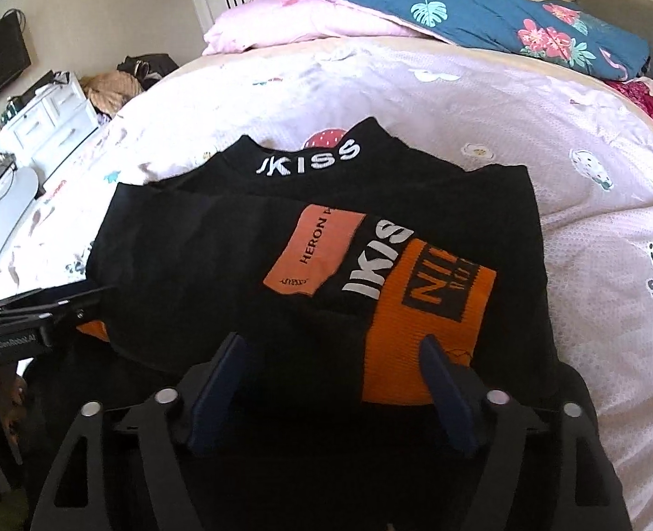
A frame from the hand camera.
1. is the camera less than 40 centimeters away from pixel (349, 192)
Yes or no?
yes
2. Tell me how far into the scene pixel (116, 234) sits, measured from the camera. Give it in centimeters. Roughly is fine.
about 22 centimeters
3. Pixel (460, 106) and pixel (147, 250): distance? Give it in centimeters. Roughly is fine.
about 37 centimeters
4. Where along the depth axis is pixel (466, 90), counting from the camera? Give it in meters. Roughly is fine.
about 0.31 meters
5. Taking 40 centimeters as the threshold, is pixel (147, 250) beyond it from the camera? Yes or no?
no
